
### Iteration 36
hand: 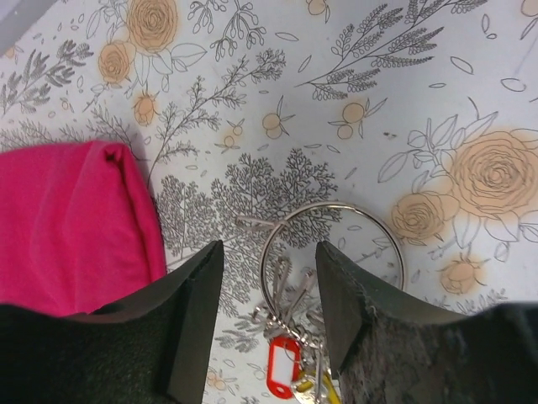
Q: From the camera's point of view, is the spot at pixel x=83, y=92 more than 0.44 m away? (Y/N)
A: N
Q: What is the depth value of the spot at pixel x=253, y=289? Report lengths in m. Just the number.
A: 0.223
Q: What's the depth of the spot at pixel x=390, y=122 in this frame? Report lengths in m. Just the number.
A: 0.175
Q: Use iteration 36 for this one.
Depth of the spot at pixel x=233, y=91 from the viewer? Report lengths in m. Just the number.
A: 0.201
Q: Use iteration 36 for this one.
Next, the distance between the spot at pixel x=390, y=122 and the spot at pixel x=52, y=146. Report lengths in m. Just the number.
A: 0.241

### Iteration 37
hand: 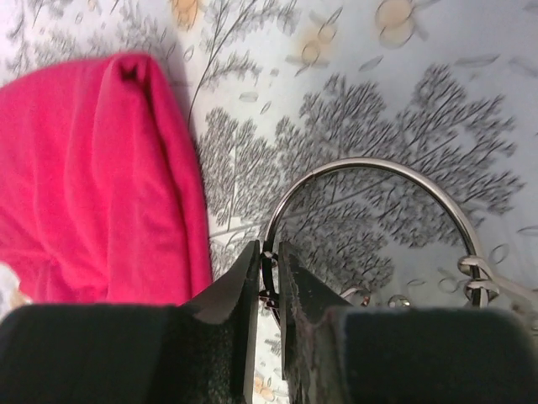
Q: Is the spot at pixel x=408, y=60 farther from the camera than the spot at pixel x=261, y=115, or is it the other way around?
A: spot at pixel x=261, y=115
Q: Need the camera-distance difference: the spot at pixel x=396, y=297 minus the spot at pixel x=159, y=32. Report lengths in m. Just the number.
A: -0.029
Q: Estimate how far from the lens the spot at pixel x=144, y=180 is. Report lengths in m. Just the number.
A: 0.167
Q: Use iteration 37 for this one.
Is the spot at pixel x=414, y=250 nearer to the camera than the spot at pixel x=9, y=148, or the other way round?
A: spot at pixel x=414, y=250
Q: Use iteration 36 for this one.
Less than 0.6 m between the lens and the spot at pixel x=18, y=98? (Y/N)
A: Y

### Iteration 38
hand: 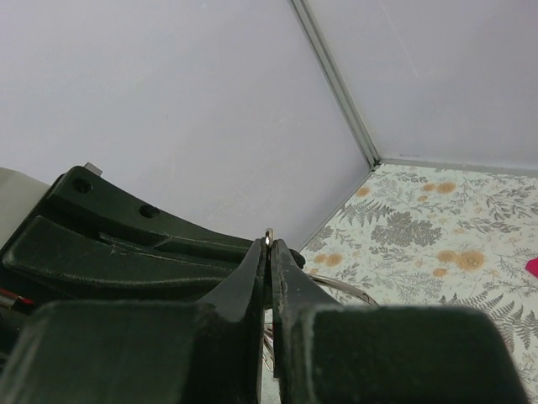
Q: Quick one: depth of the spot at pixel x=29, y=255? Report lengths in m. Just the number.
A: 0.130
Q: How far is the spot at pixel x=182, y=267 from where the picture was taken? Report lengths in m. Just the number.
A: 0.148
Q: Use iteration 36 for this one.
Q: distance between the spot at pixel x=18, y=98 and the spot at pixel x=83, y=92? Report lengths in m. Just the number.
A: 0.069
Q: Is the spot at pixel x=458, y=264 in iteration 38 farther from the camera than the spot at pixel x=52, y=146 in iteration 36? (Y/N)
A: Y
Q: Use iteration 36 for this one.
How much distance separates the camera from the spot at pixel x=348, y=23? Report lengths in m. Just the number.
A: 0.173
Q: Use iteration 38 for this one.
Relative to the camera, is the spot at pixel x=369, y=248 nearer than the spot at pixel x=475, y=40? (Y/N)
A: N
